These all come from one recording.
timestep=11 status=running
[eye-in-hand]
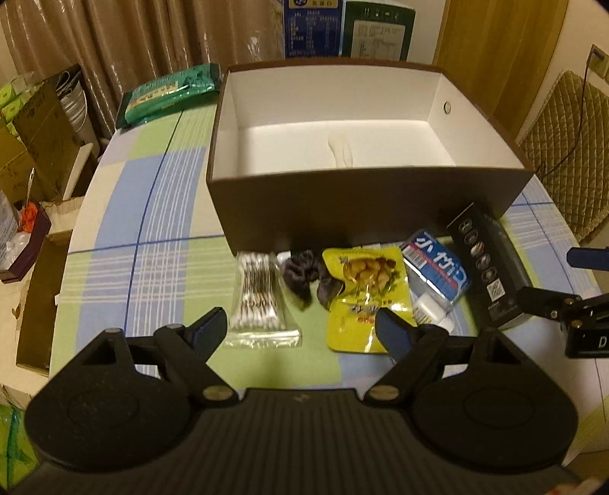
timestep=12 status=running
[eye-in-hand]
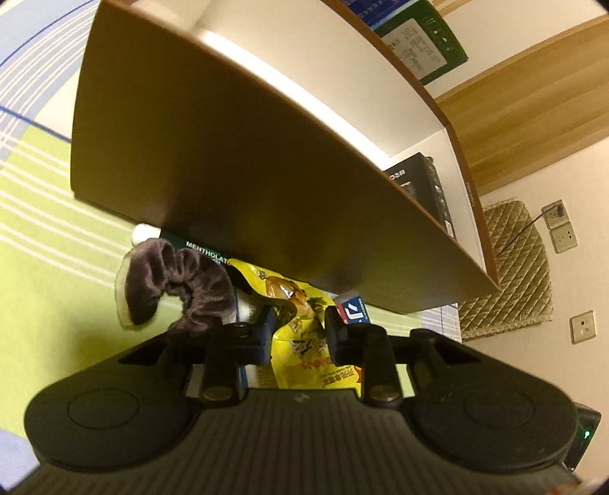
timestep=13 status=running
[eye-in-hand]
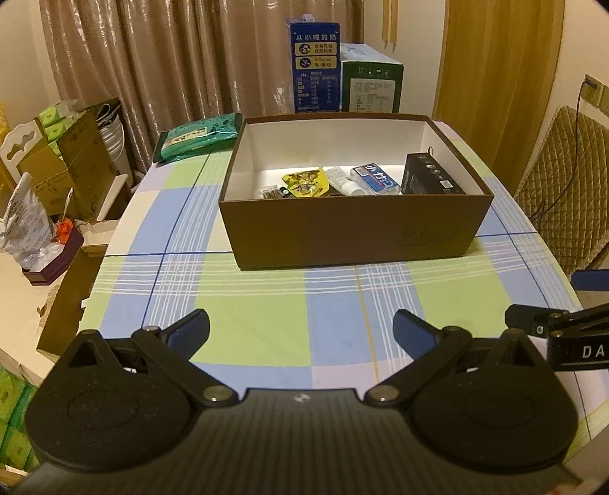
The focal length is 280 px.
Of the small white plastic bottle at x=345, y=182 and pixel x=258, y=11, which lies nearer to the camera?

the small white plastic bottle at x=345, y=182

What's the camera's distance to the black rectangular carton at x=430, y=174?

around 390 millimetres

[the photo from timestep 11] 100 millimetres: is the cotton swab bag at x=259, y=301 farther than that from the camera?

yes

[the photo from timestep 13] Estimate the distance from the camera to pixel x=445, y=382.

around 58 millimetres

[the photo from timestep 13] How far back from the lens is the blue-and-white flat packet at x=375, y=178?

around 468 millimetres

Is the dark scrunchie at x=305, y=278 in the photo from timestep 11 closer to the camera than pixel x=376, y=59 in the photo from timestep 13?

yes

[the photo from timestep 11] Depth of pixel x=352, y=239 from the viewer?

around 297 millimetres

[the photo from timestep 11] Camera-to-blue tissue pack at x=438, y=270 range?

around 264 millimetres

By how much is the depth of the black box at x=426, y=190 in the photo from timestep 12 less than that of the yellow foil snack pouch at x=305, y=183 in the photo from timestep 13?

200 millimetres

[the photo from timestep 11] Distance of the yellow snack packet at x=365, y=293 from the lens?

around 248 millimetres

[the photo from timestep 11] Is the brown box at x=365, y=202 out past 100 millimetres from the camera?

yes

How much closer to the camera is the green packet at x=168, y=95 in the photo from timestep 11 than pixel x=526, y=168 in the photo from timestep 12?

292 millimetres

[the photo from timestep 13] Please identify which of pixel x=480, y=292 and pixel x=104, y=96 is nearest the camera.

pixel x=480, y=292

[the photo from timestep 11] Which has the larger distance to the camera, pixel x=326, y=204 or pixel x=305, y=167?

pixel x=305, y=167

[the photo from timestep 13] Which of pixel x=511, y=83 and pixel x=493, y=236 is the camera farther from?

pixel x=511, y=83

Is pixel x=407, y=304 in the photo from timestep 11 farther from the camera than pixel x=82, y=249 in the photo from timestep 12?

yes

